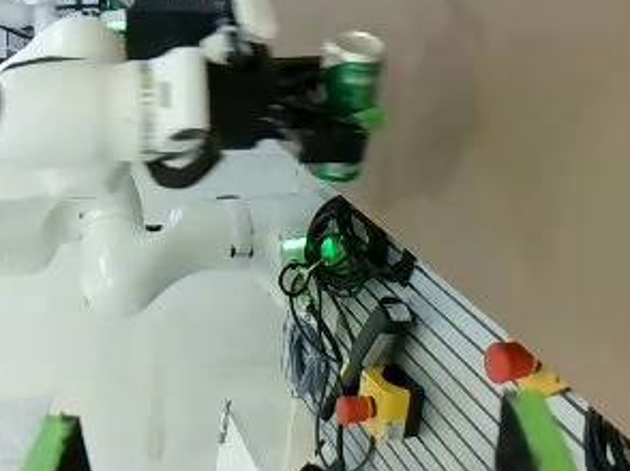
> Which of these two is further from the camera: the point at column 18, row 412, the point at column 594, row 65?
the point at column 18, row 412
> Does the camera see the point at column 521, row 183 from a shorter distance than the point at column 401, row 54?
yes
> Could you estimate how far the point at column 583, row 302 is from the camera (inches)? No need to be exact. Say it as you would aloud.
twenty-one inches
